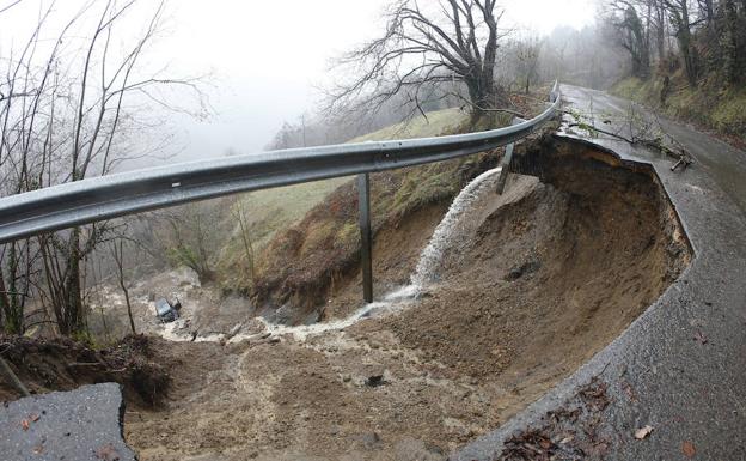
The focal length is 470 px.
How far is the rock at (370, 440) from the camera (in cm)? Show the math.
Opposite edges: (359, 440), (380, 440)
True size ≈ 13.7 cm
Size in pixels = 380 - 359 = 21 px
Depth = focal length × true size / size in pixels = 470 × 13.7 / 21 = 306.6 cm
